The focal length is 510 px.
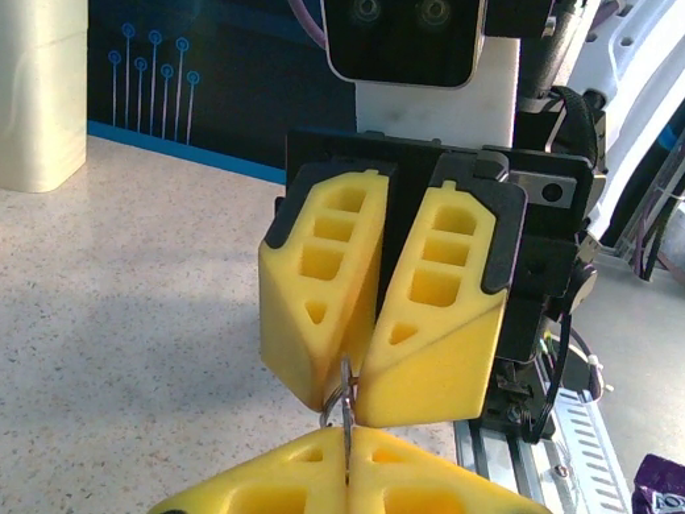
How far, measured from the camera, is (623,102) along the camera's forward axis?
0.295m

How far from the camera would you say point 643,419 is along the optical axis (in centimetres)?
45.0

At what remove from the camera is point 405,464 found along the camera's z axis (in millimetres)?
75

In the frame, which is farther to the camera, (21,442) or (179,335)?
(179,335)

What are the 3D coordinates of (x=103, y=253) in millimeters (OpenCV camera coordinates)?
(-222, -3, 474)

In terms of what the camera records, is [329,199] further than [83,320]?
No

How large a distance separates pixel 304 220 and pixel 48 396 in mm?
290

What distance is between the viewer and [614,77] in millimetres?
282

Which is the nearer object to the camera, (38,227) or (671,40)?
(671,40)

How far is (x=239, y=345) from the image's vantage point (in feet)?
1.352

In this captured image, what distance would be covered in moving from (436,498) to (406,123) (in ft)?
0.406

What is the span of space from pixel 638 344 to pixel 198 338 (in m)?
0.463

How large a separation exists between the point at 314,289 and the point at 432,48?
0.076 meters

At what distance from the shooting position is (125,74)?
710mm

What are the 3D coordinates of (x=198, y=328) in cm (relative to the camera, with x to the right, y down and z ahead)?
(-11.8, 5.9, 41.8)

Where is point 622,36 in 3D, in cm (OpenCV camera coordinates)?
(15.7, -12.4, 28.9)

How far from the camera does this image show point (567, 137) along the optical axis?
0.263 meters

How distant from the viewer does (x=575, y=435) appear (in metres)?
0.412

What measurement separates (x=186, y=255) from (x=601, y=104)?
378mm

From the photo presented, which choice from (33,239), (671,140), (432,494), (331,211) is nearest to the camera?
(432,494)

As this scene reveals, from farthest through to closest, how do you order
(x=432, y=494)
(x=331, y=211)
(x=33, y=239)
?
(x=33, y=239) > (x=331, y=211) > (x=432, y=494)

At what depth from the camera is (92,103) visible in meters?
0.735

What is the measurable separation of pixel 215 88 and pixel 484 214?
65.3cm
